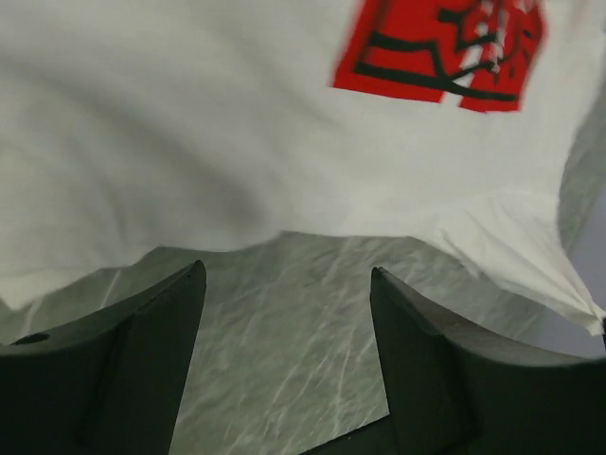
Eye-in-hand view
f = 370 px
### Could you check which is nearer to the camera, the spot at pixel (x=45, y=170) or the spot at pixel (x=279, y=299)?
spot at pixel (x=45, y=170)

### Compute the depth of the spot at pixel (x=44, y=93) in camera coordinates. Report lengths in cm. No need to be exact. Leave out the unit.
16

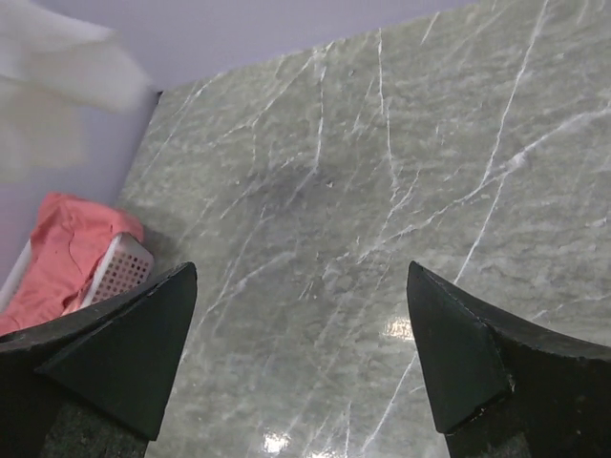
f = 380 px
### Could you check which is nearer to the camera, the spot at pixel (x=295, y=364) or the spot at pixel (x=93, y=409)?
spot at pixel (x=93, y=409)

### Compute the depth of the spot at pixel (x=113, y=129) in camera coordinates. Report lengths in cm. No need to be exact. Leave out the unit.
83

